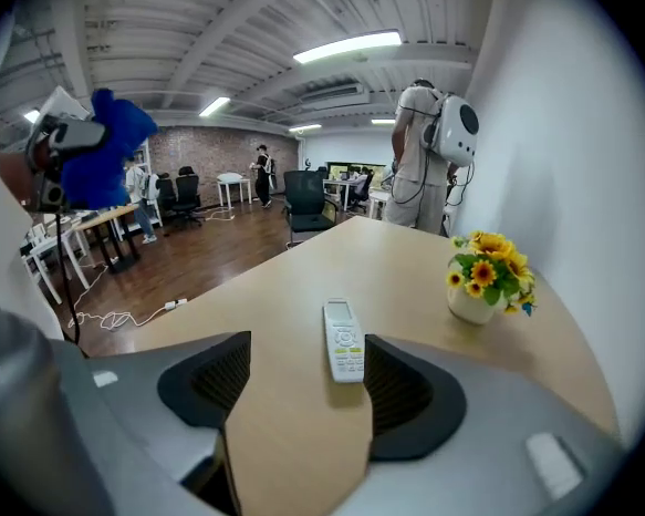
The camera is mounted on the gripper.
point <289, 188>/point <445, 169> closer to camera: point <445, 169>
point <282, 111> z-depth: 3.3 meters
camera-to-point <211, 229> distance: 2.4 meters
